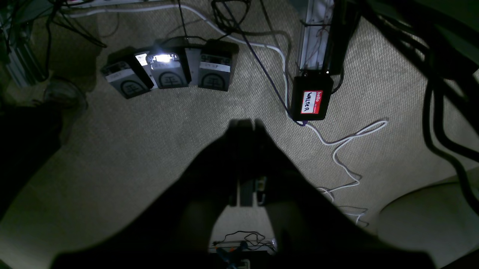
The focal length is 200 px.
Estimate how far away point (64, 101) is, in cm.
59.3
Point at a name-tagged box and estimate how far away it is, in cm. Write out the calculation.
Pixel: (312, 98)
Edge pixels: (309, 120), (314, 72)
Size in pixels = sqrt((314 - 309)**2 + (120 - 72)**2) = 48 px
Actual size ~ 12.7 cm
Distance = focal length * actual size / size in pixels = 200 * 12.7 / 48 = 52.9 cm
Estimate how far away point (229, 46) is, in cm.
52.6
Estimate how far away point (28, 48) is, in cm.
50.2
